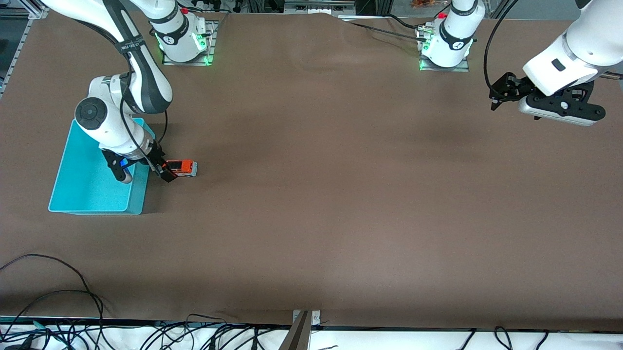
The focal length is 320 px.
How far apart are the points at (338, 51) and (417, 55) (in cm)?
31.6
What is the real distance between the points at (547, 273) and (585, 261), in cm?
13.6
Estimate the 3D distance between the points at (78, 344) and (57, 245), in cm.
31.7
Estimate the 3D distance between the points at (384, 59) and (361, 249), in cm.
74.6
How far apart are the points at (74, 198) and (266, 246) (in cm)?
67.1
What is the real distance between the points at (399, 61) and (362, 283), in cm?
85.2
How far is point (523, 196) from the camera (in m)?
1.084
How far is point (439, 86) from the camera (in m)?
1.216
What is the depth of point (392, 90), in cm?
121.1
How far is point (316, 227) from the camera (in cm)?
104.7
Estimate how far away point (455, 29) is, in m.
1.090
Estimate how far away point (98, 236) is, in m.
1.040
